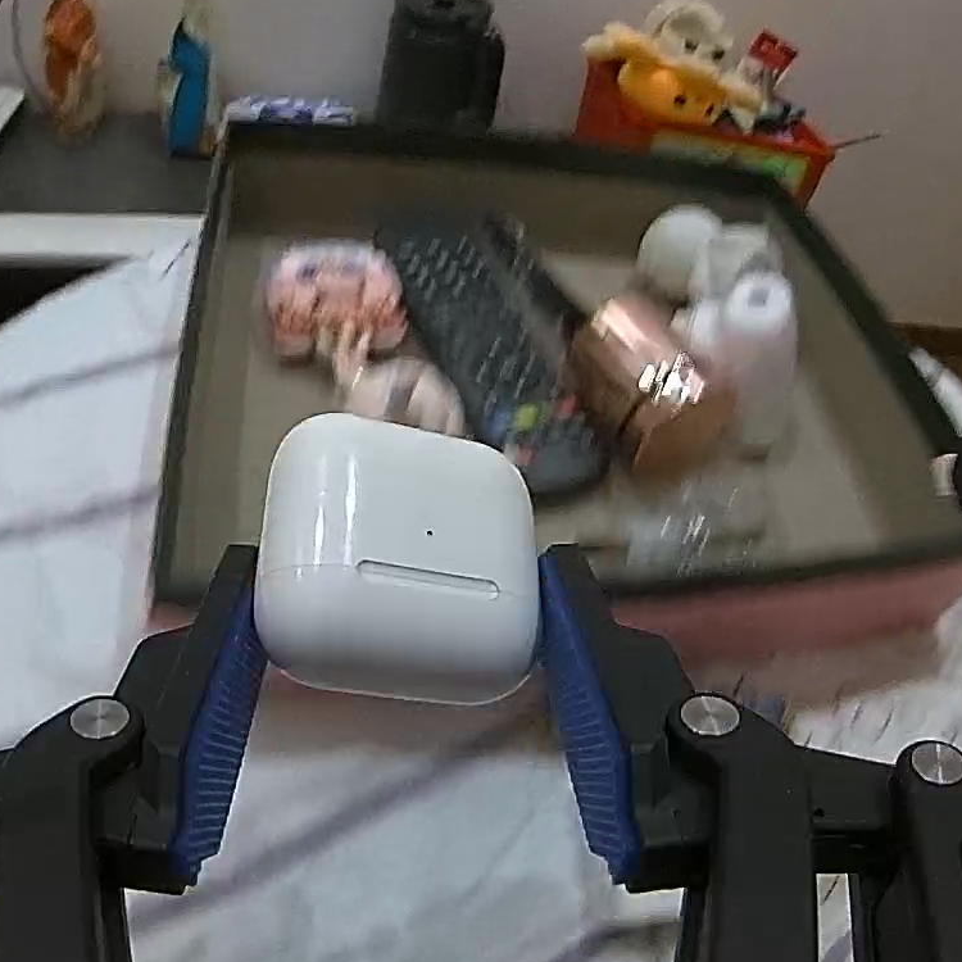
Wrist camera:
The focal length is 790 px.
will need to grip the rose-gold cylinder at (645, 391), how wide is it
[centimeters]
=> Around 4.0 cm across.
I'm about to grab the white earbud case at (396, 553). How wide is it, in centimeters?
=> 4.1 cm or so.
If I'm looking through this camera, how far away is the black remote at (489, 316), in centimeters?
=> Roughly 31.4 cm from the viewpoint.
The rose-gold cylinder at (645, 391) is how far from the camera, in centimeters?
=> Roughly 26.3 cm.
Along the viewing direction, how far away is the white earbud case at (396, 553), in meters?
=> 0.112 m or so.
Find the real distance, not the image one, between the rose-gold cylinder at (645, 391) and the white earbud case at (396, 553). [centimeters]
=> About 17.5 cm apart.
